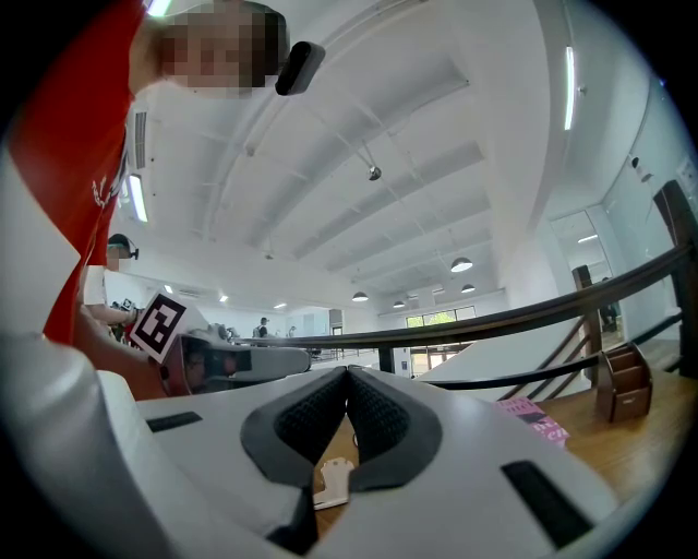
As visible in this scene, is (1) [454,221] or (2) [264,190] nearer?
(2) [264,190]

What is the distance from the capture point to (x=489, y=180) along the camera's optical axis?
2.505 meters

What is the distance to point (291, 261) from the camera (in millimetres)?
4912

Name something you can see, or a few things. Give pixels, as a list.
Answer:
- pink book [534,421]

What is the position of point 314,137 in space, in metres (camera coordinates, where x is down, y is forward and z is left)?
(-2.091, 1.930, 0.521)

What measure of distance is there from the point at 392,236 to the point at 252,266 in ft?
12.984

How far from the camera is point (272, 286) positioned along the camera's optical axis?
14.639 feet

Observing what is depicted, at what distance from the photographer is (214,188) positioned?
218.9 cm

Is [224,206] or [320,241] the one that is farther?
[320,241]

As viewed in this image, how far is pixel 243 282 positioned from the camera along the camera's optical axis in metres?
4.015

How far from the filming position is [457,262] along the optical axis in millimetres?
3350

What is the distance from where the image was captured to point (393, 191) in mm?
2394

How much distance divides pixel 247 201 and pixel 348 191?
2022mm

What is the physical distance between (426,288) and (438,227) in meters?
2.911

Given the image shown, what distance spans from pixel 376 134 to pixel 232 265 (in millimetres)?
4362

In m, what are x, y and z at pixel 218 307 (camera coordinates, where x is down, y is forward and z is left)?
(0.788, 4.042, 3.850)

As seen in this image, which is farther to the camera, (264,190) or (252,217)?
(252,217)

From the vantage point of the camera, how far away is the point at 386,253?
193.26 inches
